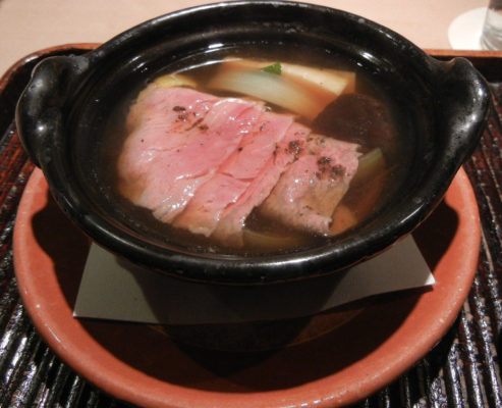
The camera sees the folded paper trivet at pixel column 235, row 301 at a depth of 0.24 m.
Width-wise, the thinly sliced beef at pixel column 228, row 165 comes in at 0.05 m.
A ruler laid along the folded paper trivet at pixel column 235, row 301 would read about 0.13 m.
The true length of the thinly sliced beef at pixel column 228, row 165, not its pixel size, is 0.08 m.
